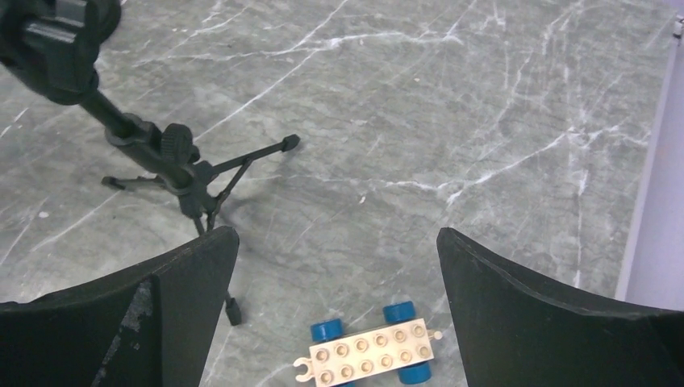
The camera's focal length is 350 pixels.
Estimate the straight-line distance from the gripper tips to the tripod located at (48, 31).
117 mm

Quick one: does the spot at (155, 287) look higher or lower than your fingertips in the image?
lower

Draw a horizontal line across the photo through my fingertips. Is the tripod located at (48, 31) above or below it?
above

